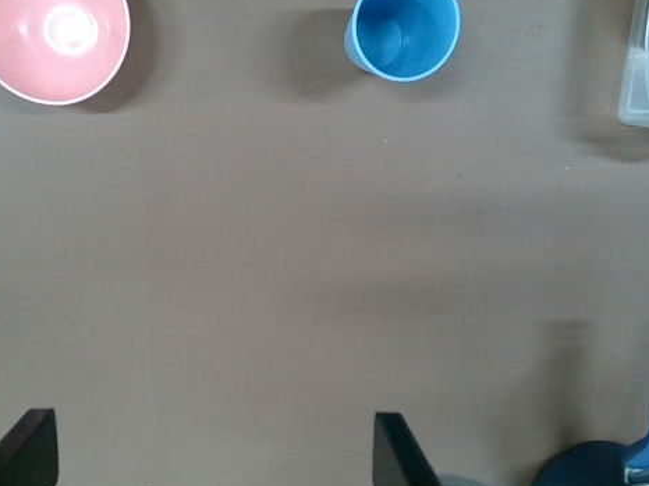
Query: How far is the pink bowl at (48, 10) displaced sideways from the gripper fingers? I need it in mm. Reply in plain English.
Result: 174 millimetres to the left or so.
Query: How far must I push the gripper forward so the fingertips line up with the pink bowl? I need it in mm. Reply in plain English.
Result: It's 348 millimetres.
